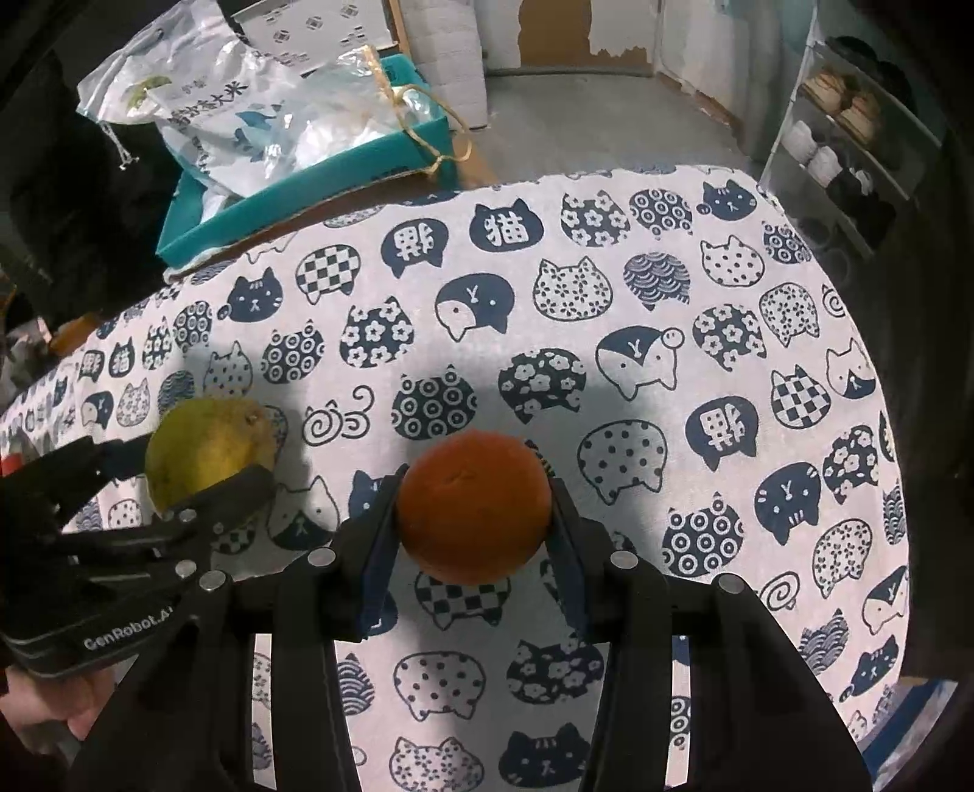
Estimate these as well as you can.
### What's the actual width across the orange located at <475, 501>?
4.4cm

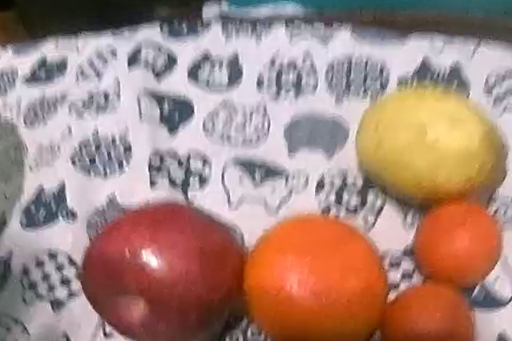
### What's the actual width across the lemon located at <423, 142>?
7.5cm

